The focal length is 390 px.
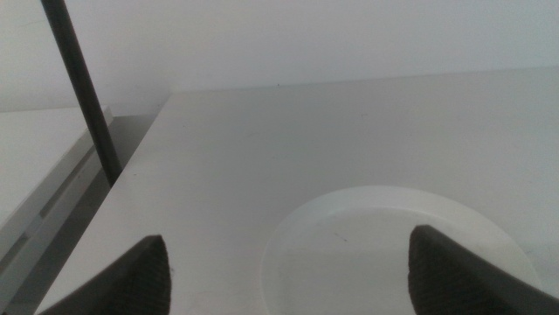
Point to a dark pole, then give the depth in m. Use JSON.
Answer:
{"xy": [83, 87], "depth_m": 0.390}

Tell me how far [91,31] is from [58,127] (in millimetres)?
149

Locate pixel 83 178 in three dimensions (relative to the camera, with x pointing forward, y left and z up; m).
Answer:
(0.505, 0.248, -0.027)

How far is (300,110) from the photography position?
0.549 meters

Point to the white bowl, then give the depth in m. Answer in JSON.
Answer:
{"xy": [394, 245], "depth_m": 0.314}

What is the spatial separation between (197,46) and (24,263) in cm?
36.1

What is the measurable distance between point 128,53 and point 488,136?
0.505 m

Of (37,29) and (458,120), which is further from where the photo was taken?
(37,29)

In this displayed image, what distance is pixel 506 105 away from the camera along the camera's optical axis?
1.657 ft

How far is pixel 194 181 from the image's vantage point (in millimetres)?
419

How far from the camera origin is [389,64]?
599mm

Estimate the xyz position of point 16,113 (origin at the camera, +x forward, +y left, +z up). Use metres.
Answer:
(0.614, 0.407, 0.069)

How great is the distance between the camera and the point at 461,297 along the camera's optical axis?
89 millimetres

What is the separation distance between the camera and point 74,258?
334 millimetres

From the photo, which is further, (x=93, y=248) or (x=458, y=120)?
(x=458, y=120)

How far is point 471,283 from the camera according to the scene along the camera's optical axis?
0.085 m

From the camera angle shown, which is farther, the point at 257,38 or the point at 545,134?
the point at 257,38

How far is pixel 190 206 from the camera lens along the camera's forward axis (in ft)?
1.258

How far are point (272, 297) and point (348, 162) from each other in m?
0.191
